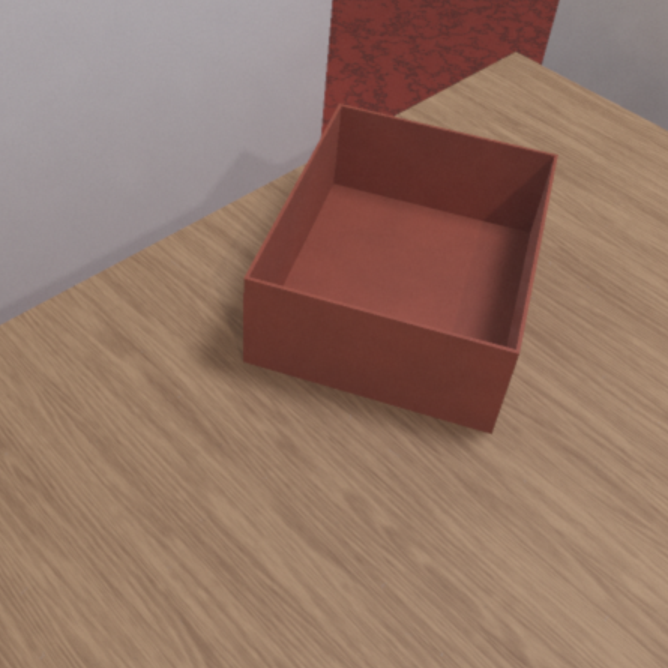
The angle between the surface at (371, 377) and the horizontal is 90°.
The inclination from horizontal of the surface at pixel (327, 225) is 0°.
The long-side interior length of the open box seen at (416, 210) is 23.6 cm.
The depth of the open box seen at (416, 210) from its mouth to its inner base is 9.0 cm.
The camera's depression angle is 48°.
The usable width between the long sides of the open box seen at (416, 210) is 19.4 cm.
